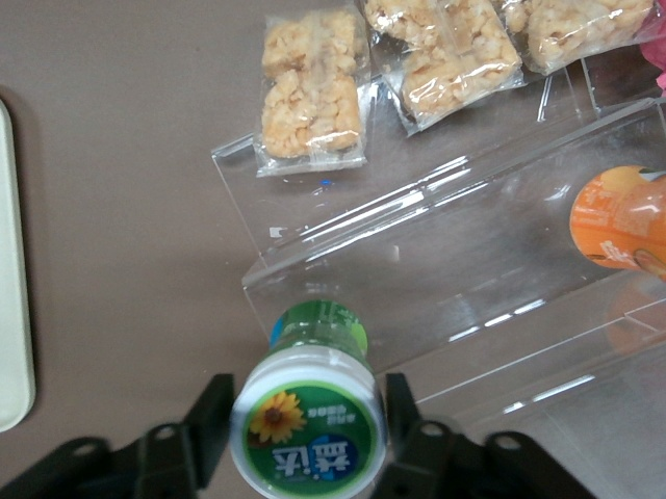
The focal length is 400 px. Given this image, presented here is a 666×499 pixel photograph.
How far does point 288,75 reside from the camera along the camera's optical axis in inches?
9.45

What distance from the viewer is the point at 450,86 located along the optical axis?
0.764ft

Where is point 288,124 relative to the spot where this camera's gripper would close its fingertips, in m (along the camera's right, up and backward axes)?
(-0.019, 0.127, -0.078)

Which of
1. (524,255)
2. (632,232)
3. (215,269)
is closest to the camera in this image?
(632,232)

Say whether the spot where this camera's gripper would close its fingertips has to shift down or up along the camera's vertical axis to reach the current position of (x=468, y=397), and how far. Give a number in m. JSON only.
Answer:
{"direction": "down", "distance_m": 0.062}

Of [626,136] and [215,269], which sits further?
[215,269]

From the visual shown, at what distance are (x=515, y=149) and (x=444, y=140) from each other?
50 millimetres

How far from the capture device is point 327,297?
0.943 feet

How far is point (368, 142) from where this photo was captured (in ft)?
0.934

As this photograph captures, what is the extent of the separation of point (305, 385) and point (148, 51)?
10.61 inches

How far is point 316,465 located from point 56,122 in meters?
0.301

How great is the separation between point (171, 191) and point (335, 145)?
13.8 centimetres

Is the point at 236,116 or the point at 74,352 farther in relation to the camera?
the point at 74,352

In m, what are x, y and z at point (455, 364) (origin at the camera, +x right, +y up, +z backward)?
(0.091, -0.088, -0.308)

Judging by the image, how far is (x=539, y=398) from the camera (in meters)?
0.309

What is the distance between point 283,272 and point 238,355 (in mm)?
79

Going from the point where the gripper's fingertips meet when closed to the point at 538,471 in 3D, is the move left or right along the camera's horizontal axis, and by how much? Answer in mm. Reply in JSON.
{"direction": "right", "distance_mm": 54}

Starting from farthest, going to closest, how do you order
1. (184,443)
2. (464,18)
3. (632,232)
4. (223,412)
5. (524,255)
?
(524,255)
(464,18)
(632,232)
(223,412)
(184,443)

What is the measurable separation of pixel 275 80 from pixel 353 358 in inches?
7.25

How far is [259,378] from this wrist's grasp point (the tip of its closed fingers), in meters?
0.032

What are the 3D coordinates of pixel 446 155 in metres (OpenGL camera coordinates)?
(0.078, 0.068, -0.285)

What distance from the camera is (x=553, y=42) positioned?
0.225 meters

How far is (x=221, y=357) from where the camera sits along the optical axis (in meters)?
0.312

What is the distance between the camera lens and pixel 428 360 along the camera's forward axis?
310mm

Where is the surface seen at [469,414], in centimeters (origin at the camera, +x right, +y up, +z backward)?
(10.4, -12.9, -31.2)

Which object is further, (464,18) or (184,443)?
(464,18)

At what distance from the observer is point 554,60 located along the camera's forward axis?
22.8 centimetres
